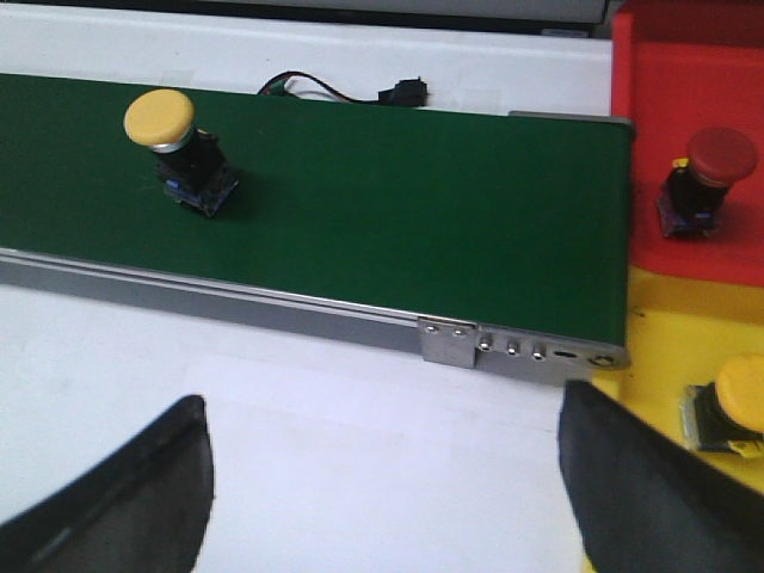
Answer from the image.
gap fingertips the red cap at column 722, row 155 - 314 millimetres.
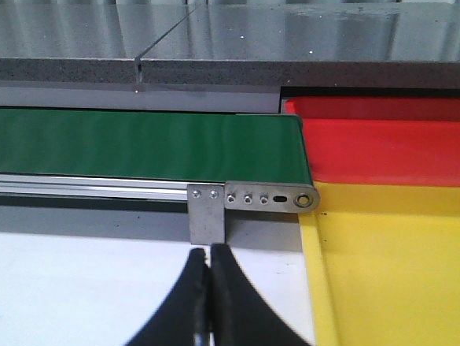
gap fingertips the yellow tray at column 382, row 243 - 297 millimetres.
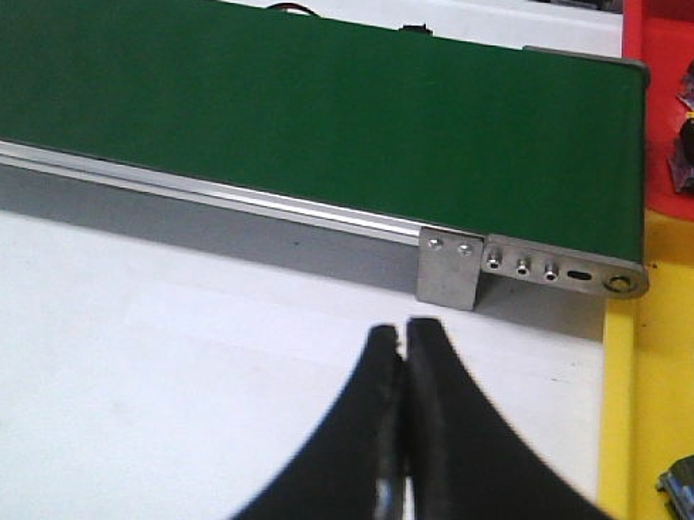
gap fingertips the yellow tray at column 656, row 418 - 286 millimetres.
